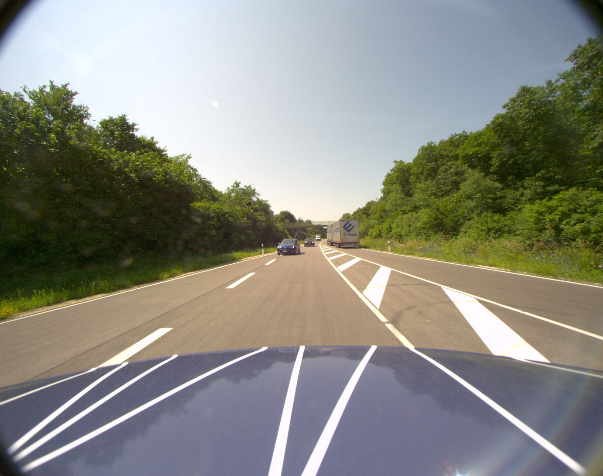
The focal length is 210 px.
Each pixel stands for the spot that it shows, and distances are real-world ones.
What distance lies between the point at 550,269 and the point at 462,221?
1169cm

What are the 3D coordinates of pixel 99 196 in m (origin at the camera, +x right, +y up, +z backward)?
(-11.80, 2.57, -12.31)

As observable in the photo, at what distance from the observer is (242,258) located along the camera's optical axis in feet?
60.7

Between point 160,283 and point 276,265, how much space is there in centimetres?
594

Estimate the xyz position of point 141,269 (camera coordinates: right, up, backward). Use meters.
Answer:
(-9.17, -1.66, -12.03)

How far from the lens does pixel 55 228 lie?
944 cm

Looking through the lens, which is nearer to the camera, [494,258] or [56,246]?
[56,246]

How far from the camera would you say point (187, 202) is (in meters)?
16.0

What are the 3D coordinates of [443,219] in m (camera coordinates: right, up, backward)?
(14.02, 2.03, -21.10)

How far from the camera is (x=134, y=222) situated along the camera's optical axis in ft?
41.3

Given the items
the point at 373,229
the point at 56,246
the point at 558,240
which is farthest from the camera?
the point at 373,229

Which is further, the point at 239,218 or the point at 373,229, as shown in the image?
the point at 373,229

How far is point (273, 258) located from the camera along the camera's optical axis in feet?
57.8

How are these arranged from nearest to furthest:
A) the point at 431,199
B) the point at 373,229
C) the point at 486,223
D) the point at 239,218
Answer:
the point at 486,223 < the point at 239,218 < the point at 431,199 < the point at 373,229

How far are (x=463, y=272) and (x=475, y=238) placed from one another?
33.0 ft

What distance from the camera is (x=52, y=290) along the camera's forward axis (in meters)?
7.85

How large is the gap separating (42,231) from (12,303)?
3.96 metres

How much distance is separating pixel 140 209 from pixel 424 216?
2728cm

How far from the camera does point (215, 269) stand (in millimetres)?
12757

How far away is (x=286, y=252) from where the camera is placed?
1938 centimetres

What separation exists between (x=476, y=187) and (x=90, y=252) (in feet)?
100

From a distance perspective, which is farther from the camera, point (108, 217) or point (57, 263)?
point (108, 217)

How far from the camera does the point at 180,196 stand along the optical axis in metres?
15.5
